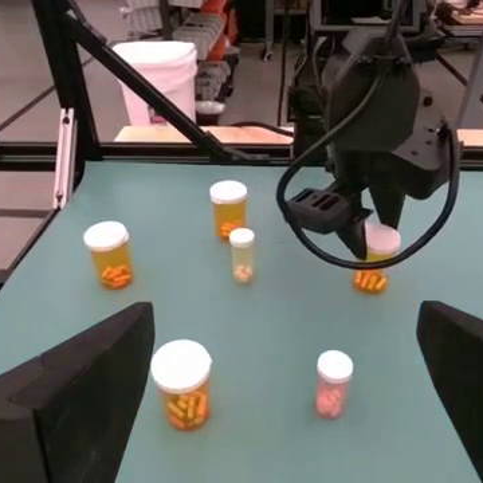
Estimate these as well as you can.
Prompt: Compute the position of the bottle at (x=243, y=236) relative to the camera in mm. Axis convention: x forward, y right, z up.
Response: (466, 0, 7)

